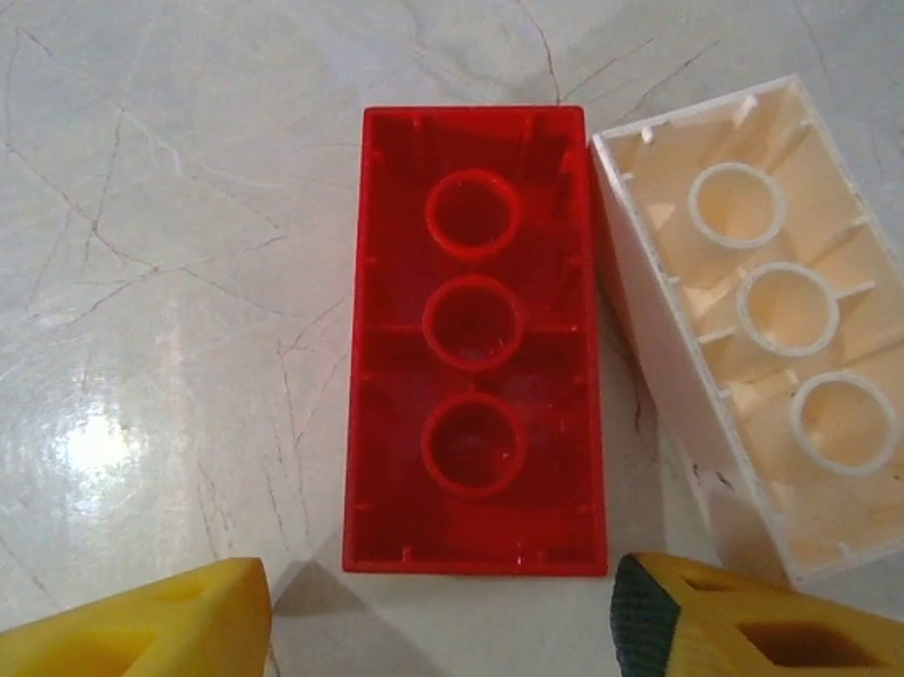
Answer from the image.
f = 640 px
* **finger alignment to the white lego near (781,335):** right: 0.046 metres, up: 0.037 metres
* **side shift to align with the red lego near (474,343):** right: 0.004 metres
* **Aim at the red lego near (474,343) image vertical direction:** up
* **gripper advance to level with the white lego near (781,335):** 0.010 metres
* **tool tip to the red lego near (474,343) along axis:** 0.017 metres
